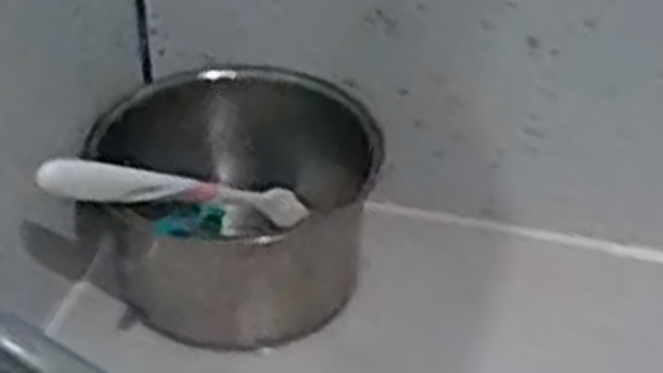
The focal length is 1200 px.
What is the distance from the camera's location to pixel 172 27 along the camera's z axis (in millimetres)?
615

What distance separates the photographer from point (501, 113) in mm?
598

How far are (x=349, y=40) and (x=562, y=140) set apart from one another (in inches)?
4.63

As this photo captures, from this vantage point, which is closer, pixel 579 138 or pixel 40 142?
pixel 40 142

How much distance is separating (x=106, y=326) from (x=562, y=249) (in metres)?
0.236

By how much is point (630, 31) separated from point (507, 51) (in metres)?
0.059

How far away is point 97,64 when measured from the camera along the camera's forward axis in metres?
0.576

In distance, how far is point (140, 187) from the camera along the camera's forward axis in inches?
20.48

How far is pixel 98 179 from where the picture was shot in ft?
1.633

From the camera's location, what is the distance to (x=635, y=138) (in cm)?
58.8

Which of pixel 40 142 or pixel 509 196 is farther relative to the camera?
pixel 509 196

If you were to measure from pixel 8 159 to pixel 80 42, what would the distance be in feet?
0.246

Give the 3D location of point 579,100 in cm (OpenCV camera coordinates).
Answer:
(12.1, -4.2, 58.2)

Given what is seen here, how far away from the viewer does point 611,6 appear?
0.552 metres

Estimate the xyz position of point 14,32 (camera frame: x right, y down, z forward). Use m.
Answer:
(-0.129, -0.063, 0.499)

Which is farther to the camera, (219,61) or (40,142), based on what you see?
(219,61)

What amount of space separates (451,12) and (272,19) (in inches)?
3.55

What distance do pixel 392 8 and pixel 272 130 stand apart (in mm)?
92

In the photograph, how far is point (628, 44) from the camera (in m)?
0.560

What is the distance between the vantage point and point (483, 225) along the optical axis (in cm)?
63.8

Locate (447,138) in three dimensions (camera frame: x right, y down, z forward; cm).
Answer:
(6.0, -2.5, 61.6)
